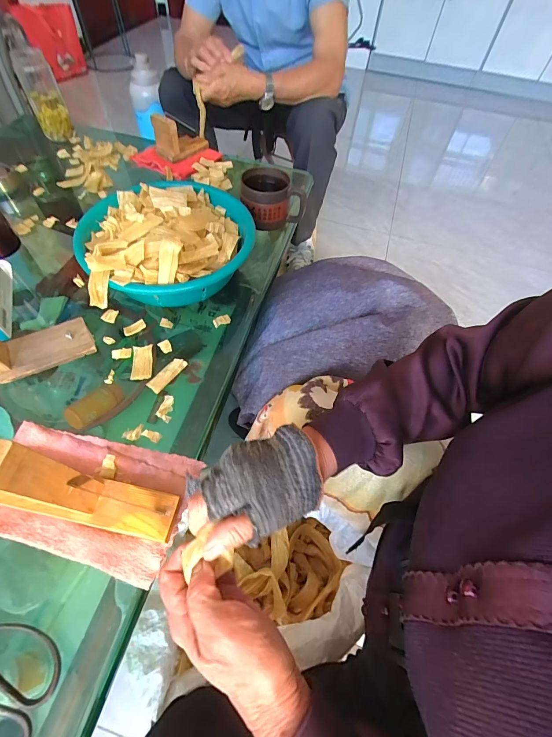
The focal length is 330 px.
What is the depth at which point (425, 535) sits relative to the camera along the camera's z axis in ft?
0.839

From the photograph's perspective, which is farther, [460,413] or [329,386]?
[329,386]

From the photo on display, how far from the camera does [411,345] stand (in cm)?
56.9

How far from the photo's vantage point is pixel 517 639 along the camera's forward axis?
15.9cm

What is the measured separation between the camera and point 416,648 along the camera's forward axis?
221mm

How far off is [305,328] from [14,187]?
0.687 meters

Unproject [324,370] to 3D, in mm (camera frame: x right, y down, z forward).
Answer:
(77, 4, 521)

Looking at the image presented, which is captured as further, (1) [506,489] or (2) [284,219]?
(2) [284,219]

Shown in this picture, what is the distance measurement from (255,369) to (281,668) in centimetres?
39.2

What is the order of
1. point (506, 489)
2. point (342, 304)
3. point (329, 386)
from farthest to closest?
point (342, 304), point (329, 386), point (506, 489)

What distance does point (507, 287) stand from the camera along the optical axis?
140.5 centimetres

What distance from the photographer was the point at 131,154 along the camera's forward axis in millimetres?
782

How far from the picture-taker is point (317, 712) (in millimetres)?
237

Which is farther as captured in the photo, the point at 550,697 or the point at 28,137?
the point at 28,137

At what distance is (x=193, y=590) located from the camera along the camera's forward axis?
231 mm

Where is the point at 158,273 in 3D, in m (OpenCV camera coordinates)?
(-0.159, -0.128, 0.446)

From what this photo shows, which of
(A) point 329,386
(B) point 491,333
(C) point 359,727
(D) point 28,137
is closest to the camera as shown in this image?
(C) point 359,727

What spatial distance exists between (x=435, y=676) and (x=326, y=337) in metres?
0.410

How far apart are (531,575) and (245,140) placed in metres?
1.610

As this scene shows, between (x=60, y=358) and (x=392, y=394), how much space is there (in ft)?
1.445

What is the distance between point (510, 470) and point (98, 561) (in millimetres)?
376

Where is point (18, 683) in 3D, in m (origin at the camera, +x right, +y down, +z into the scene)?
(-0.355, 0.434, 0.454)

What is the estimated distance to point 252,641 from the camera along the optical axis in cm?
21.5
